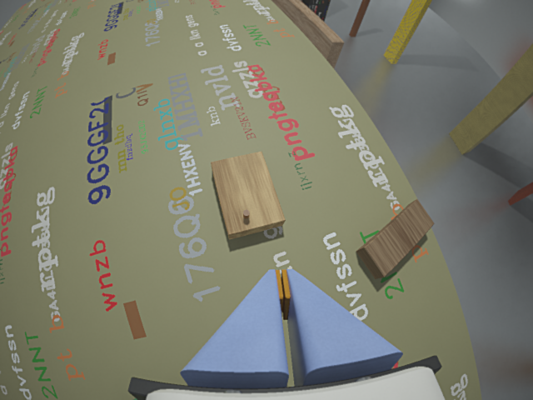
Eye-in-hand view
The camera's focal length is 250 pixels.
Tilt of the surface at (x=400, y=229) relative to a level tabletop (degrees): 0
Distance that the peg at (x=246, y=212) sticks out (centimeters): 0.7
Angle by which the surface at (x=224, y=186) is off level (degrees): 0
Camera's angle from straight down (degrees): 23
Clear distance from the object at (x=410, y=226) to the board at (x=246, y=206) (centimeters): 6.7
